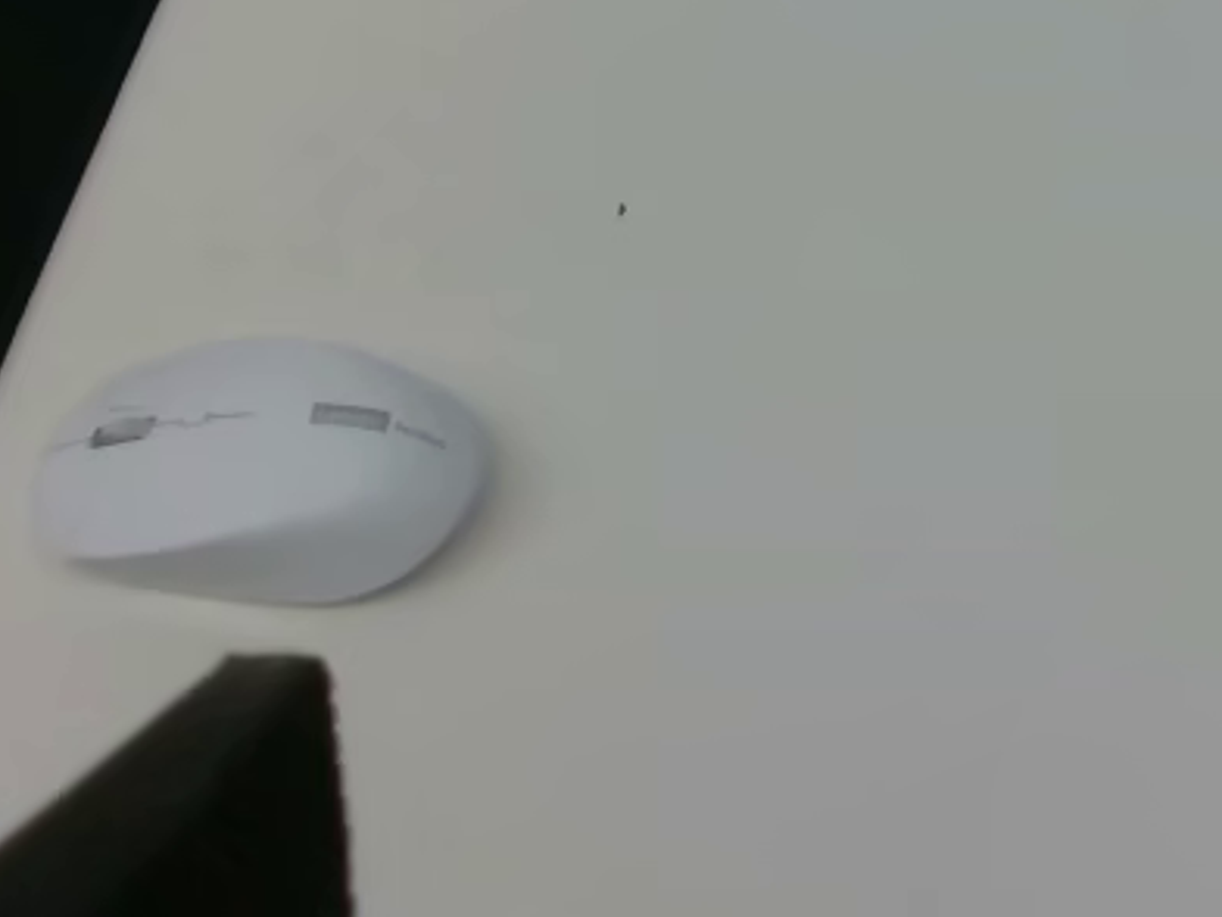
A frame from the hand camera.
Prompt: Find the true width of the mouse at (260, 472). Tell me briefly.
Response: Best guess: 0.056 meters.

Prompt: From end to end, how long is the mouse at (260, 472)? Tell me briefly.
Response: I'd put the mouse at (260, 472) at 0.089 meters.

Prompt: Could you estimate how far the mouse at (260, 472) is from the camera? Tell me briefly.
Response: It's 0.385 meters away.

